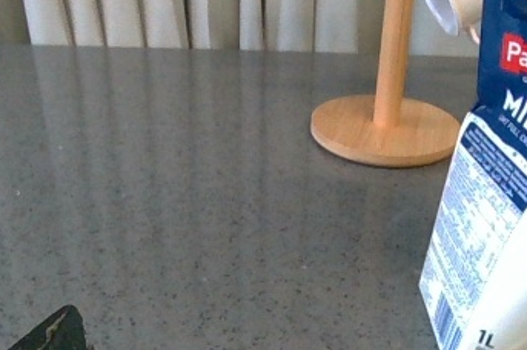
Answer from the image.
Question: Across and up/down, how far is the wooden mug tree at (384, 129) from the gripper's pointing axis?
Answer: right 8.2 cm / down 14.5 cm

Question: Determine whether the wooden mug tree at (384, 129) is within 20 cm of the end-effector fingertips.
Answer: no

